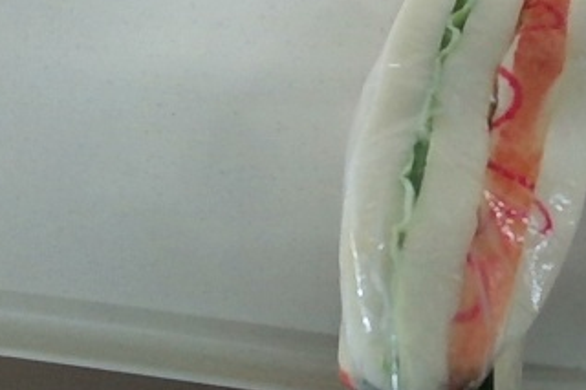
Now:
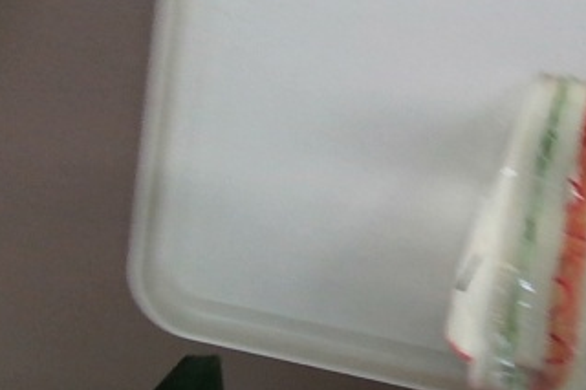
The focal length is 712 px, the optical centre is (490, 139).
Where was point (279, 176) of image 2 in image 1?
[51, 92]
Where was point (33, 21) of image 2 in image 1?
out of view
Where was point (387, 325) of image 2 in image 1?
[266, 305]
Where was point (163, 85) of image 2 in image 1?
out of view
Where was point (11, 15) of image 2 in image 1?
out of view
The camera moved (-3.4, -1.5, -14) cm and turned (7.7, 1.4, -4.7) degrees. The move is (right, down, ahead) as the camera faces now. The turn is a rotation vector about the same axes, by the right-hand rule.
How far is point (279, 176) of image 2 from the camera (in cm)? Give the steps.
Same point in image 1: (51, 92)
Lens distortion: small
Without the rotation = (51, 92) rotated by (-7.7, -1.4, 4.7) degrees = (30, 151)
Parallax in x = 30 − 279 = -249 px
Pixels from centre = 30 − 490 = -460 px
Depth = (focal length × move right − pixels from centre × move ahead) ÷ parallax = (712 × (-3.4) − (-460) × (-14)) ÷ (-249) = (-2420.8 − 6440) ÷ (-249) = -8860.8 ÷ (-249) = 35.6 cm
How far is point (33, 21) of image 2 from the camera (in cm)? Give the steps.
Same point in image 1: out of view, so can't triangulate
Depth ≈ 34.0 cm
